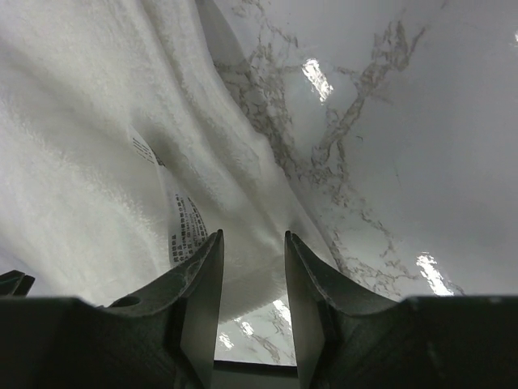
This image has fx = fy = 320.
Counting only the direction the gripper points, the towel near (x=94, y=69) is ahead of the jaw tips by 6.3 cm.
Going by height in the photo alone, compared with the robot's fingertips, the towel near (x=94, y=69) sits higher.
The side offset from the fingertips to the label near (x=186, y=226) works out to 3.1 cm to the left.
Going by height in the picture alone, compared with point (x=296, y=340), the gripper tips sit higher.
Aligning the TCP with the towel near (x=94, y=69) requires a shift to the left.
